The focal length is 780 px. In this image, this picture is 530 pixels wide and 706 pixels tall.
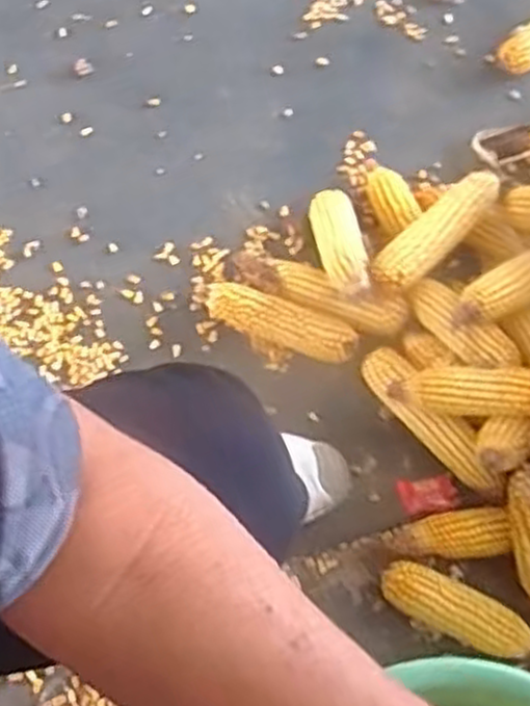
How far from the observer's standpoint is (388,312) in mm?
823

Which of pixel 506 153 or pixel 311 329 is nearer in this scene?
pixel 311 329

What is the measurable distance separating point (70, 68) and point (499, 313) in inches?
24.23

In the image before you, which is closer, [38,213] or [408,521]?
[408,521]

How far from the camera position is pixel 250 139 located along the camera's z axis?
3.103 ft

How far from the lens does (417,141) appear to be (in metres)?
0.949

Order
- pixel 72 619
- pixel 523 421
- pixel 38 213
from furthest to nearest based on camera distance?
pixel 38 213 > pixel 523 421 > pixel 72 619

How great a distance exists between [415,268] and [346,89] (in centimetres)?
30.1

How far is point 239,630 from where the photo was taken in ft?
0.874

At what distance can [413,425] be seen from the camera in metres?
0.798

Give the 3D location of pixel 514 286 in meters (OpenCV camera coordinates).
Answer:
(0.242, -0.066, 0.771)

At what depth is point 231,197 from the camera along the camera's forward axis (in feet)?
3.018

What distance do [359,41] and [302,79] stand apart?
96mm

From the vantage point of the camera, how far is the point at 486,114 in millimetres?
960

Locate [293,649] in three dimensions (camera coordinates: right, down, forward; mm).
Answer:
(9, 99, 268)

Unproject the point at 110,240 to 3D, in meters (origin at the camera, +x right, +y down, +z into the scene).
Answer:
(-0.180, -0.131, 0.892)

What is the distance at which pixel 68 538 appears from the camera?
270 millimetres

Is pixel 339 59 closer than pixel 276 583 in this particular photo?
No

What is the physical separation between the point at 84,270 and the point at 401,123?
1.407 feet

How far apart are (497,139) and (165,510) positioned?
0.795 m

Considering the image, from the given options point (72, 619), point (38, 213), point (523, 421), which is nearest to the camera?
point (72, 619)

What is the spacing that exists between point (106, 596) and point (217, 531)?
4.6cm

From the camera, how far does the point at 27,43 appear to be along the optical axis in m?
0.986
